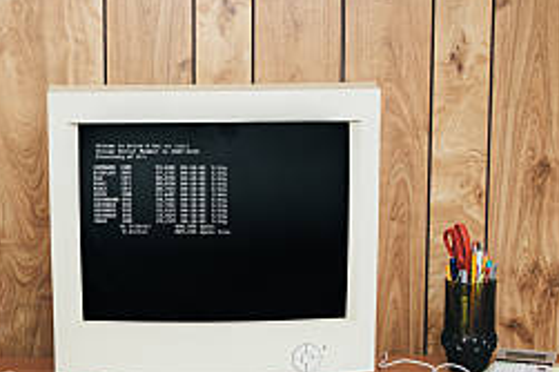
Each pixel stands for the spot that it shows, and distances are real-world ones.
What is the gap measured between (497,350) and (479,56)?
55 cm

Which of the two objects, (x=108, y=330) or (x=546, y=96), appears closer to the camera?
(x=108, y=330)

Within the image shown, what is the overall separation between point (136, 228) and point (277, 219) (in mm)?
231

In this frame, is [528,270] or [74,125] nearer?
[74,125]

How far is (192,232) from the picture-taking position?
188cm

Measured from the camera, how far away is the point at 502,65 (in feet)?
7.39

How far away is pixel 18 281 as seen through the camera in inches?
86.6

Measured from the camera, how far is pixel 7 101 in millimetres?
2159

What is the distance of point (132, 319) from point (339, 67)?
65 cm

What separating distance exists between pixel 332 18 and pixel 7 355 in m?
0.90

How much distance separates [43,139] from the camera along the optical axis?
2.18 m

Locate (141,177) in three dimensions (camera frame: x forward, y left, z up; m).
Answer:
(1.87, 0.23, 0.02)

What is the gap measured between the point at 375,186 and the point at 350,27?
0.42 meters

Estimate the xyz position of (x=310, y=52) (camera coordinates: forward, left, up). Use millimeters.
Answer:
(2205, -56, 250)

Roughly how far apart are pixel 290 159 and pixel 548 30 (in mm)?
645

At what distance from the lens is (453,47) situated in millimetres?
2236

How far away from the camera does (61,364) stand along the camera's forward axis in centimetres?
191

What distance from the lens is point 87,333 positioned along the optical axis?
1.89 m

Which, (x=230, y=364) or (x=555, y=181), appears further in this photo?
(x=555, y=181)

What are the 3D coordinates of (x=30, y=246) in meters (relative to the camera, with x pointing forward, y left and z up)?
(2.20, 0.49, -0.12)

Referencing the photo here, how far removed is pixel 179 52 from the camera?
2182mm
